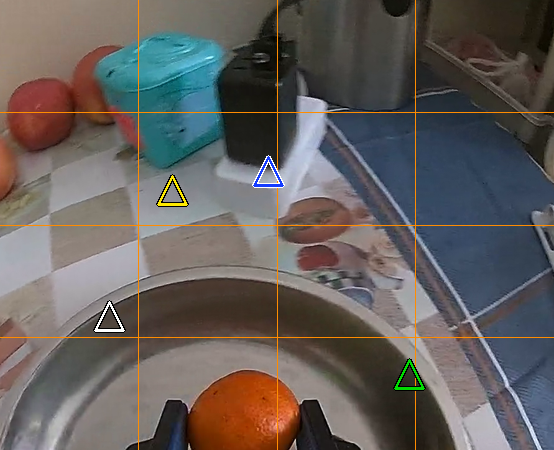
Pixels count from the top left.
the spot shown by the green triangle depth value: 158 mm
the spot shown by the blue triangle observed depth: 245 mm
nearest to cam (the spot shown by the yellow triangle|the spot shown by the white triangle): the spot shown by the white triangle
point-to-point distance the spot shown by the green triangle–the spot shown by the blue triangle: 149 mm
